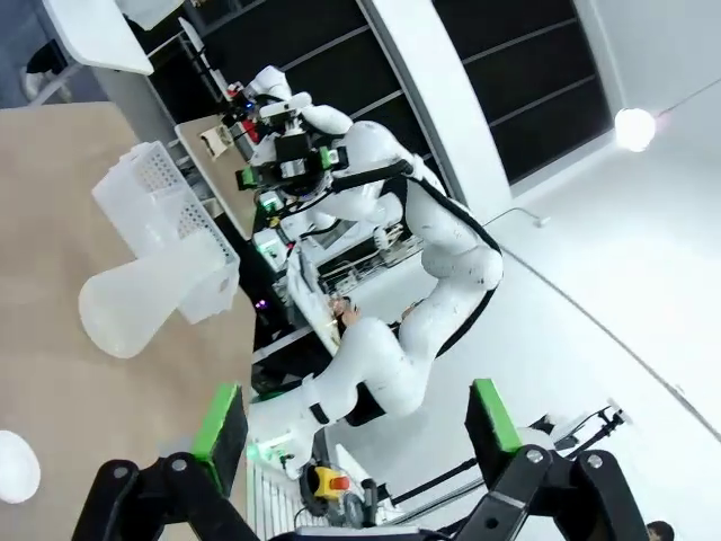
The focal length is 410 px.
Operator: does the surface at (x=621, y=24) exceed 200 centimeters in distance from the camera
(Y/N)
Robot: Y
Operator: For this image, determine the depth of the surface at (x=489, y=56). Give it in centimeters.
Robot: It's about 417.3 centimeters away.
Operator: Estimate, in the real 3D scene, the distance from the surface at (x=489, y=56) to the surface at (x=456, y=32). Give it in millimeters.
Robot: My estimate is 513 millimeters.
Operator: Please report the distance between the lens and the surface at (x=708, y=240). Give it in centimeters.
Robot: Depth: 278.6 centimeters.
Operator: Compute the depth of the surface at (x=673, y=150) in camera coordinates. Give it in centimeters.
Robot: Approximately 396.0 centimeters.
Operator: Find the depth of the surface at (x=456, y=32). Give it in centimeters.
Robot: Around 396.4 centimeters.
